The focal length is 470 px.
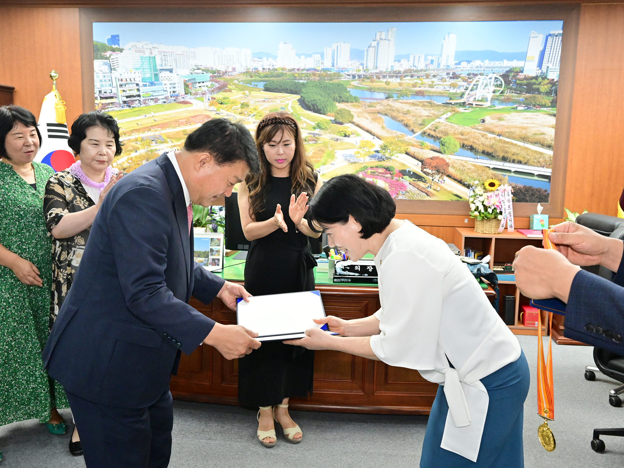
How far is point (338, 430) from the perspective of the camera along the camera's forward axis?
2.86 meters

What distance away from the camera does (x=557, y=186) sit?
5023 millimetres

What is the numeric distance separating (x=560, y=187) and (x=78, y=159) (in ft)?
15.0

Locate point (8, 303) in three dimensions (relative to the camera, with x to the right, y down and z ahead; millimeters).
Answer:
(-1606, 366, 2480)

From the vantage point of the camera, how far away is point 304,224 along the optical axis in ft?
8.30

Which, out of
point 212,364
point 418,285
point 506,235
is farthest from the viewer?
point 506,235

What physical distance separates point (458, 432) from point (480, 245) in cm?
386

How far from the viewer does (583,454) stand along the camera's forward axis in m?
2.68

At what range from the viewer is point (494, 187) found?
15.9ft

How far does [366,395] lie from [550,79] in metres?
3.94

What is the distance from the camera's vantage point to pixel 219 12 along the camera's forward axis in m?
5.20

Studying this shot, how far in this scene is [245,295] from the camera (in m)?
2.14

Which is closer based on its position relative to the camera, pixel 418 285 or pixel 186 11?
pixel 418 285

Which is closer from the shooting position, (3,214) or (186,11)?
(3,214)

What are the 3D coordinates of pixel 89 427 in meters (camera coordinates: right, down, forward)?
(-0.71, 0.62, 1.50)

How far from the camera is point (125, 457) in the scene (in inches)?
60.0

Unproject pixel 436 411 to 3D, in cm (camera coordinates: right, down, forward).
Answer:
(40, 56, 150)

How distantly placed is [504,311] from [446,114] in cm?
216

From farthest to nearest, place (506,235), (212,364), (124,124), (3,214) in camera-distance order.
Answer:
(124,124)
(506,235)
(212,364)
(3,214)

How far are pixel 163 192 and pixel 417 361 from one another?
0.91 m

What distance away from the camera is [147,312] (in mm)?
1378

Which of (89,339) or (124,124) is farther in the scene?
(124,124)

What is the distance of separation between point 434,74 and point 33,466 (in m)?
4.84
